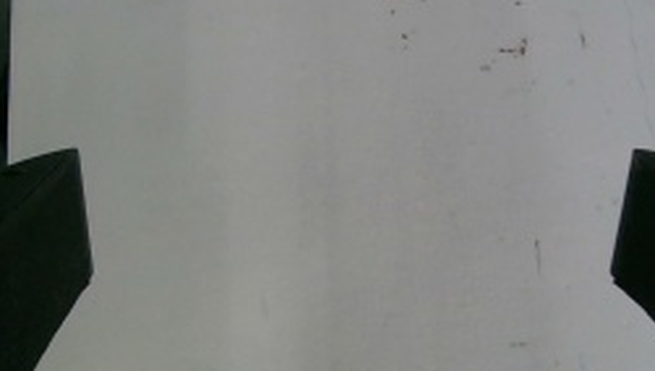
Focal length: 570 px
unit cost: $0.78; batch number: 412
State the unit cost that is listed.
The listed unit cost is $0.78.
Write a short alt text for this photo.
A plain, pale grey surface with a few small marks, seen between two dark gripper fingers.
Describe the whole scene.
A flat, pale grey surface fills nearly all of the view, with small reddish-brown specks near the top and a few faint dark scuffs on the right. A dark gripper finger reaches in from each side, and nothing is held between them.
How far off is point <32, 314> from whoever took this picture? Use mm. A rough figure will do.
78
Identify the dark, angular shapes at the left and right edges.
They are most likely the fingers of the gripper that the camera is mounted on.
